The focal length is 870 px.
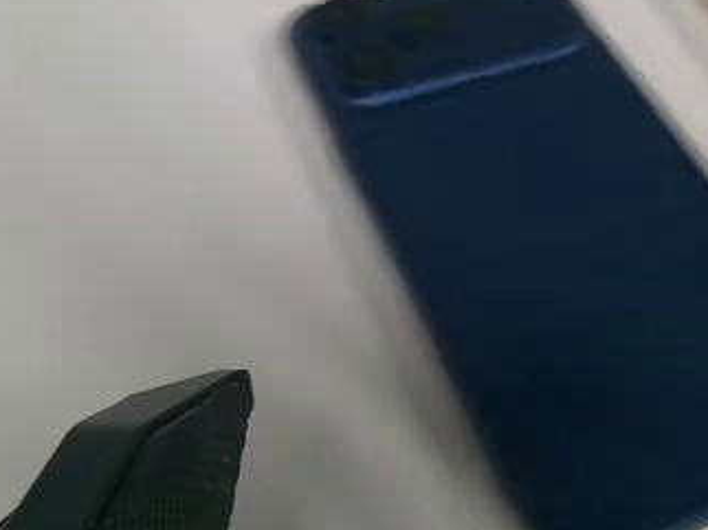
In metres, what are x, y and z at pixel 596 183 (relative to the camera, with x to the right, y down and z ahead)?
(0.051, -0.017, 0.178)

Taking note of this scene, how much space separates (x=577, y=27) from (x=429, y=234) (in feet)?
0.241

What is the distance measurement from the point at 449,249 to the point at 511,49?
0.062 metres

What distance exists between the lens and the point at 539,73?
0.652ft

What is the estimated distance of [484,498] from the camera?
0.142 m

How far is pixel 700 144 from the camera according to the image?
0.641ft

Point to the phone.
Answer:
(566, 289)

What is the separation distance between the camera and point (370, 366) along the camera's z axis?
0.161 meters

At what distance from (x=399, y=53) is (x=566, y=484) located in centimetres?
11.1

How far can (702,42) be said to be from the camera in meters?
0.219

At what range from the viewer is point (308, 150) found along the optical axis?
7.86 inches

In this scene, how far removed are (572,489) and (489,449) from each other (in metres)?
0.015

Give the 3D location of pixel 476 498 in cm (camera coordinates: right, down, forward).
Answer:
(2.1, 3.9, 14.2)

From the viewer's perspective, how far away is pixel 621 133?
0.613 ft

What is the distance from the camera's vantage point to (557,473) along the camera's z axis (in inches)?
5.34
